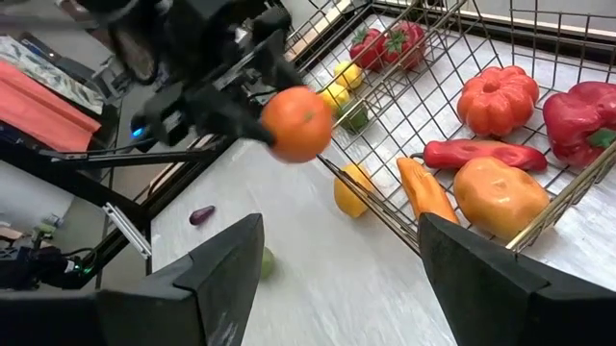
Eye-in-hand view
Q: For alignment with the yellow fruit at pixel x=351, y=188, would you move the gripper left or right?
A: right
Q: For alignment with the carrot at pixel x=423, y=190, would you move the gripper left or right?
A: right
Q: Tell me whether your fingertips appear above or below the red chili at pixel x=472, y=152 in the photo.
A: below
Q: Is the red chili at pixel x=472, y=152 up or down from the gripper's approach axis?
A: down
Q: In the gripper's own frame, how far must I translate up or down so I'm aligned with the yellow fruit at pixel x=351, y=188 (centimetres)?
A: down by 6.0 cm
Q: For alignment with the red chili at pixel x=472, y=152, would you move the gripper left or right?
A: right
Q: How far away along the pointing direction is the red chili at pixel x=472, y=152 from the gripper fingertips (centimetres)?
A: 23.8 cm
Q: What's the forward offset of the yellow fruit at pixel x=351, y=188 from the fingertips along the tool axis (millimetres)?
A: 173 mm
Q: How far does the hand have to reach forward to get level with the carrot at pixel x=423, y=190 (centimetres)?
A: 22.6 cm
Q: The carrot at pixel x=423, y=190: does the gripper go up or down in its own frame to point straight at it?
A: down
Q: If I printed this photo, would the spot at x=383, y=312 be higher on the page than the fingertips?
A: no
